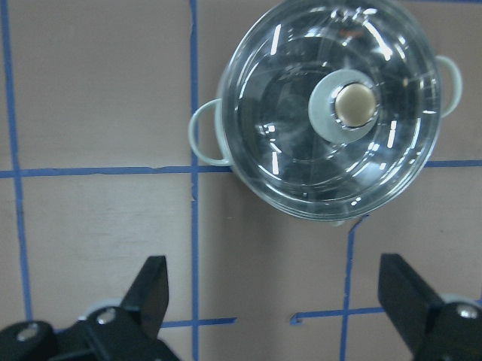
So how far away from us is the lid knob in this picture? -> 30.8 cm
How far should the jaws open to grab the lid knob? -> 3.6 cm
